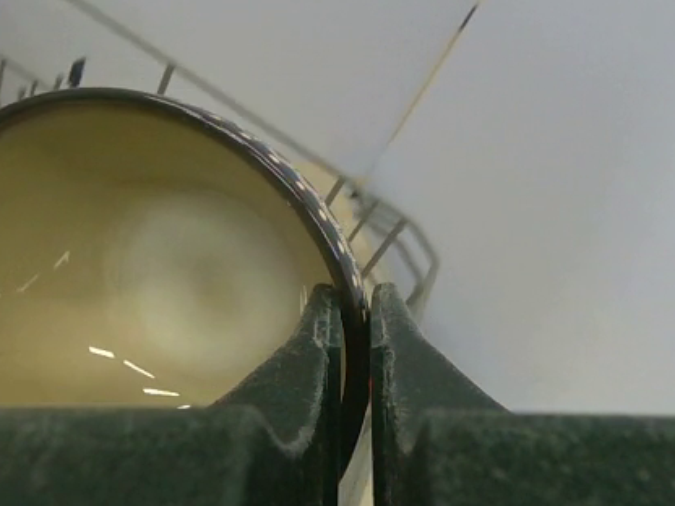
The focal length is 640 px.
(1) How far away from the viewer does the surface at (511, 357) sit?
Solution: 22.2 inches
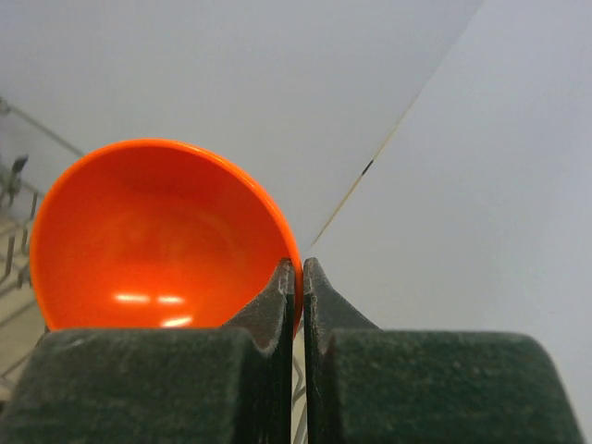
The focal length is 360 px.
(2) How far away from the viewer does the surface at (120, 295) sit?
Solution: 6.8 inches
